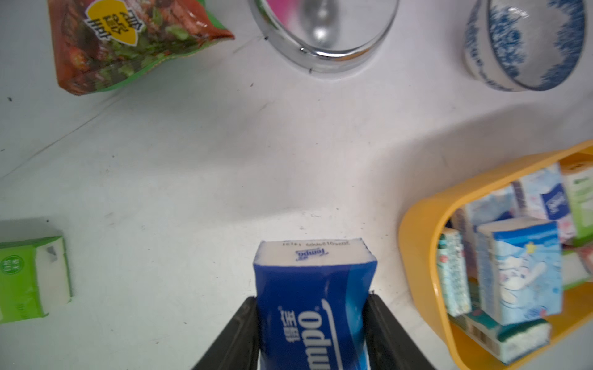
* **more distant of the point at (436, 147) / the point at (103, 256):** the point at (436, 147)
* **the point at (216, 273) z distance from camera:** 20 centimetres
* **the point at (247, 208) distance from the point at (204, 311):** 10 centimetres
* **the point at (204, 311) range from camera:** 20 centimetres
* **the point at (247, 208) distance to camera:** 20 centimetres
